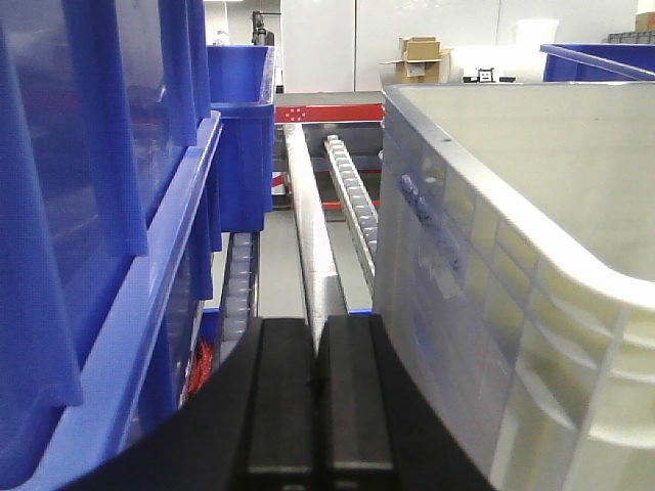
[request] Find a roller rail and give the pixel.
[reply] (353, 199)
